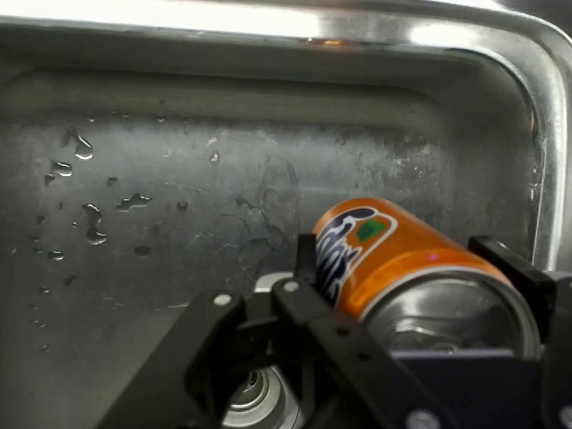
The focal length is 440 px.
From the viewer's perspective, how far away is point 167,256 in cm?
35.8

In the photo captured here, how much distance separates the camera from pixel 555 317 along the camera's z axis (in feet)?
0.32

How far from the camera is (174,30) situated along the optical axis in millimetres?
219

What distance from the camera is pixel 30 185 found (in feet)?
1.11

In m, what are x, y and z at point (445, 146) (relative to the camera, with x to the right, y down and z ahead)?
(0.123, -0.052, 0.329)

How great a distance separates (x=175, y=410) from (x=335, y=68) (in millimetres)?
233

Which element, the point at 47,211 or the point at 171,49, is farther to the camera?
the point at 47,211

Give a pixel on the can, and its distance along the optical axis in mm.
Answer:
(406, 244), 129 mm

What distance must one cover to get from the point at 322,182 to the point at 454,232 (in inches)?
4.33

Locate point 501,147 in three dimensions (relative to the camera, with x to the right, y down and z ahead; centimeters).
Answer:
(13.4, -4.2, 26.4)

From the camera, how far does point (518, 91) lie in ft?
0.77

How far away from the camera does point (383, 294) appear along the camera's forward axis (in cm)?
11.5

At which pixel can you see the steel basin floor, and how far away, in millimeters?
(167, 179), 345 millimeters

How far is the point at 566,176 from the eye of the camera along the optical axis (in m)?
0.23

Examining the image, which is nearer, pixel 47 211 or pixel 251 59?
pixel 251 59

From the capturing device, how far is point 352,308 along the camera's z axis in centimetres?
11.7

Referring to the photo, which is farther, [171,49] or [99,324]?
[99,324]

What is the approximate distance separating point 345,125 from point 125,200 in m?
0.18

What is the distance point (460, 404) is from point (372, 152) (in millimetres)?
280
